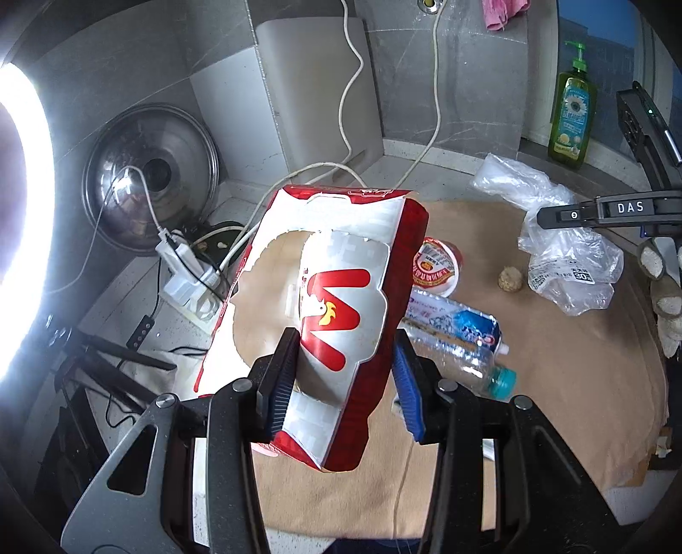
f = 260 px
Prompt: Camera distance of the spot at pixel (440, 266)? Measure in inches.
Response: 11.5 in.

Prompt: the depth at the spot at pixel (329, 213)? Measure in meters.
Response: 0.126 m.

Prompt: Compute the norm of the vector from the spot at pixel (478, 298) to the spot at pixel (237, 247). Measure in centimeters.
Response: 33.2 cm.

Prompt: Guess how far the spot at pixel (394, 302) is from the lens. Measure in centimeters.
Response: 11.0 cm.

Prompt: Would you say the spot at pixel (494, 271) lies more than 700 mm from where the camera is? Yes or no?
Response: No.

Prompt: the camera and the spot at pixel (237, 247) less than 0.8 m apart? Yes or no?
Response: Yes.

